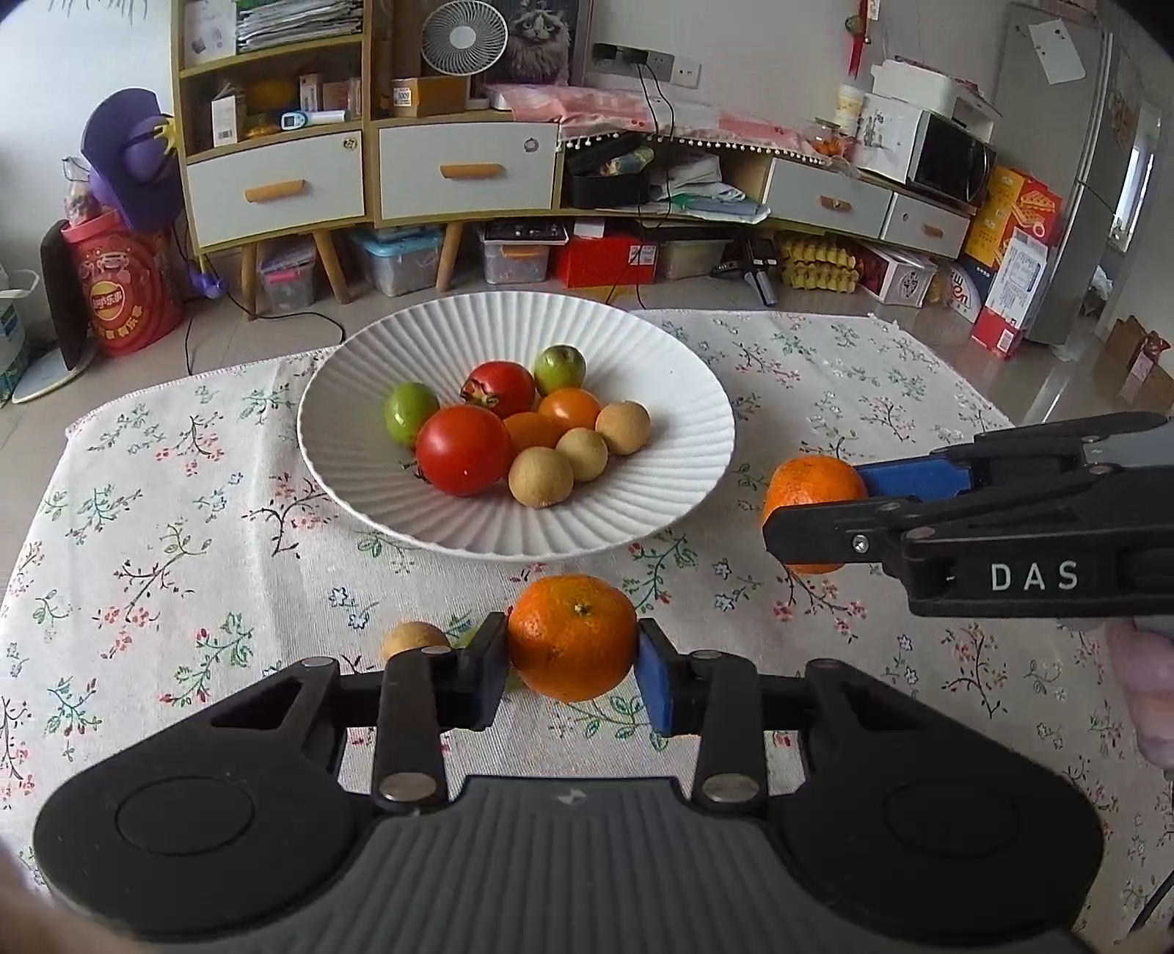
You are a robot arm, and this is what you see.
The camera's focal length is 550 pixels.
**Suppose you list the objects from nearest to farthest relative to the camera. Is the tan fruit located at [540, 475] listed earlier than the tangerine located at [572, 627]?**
no

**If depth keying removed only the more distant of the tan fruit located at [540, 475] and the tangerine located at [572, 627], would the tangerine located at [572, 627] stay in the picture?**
yes

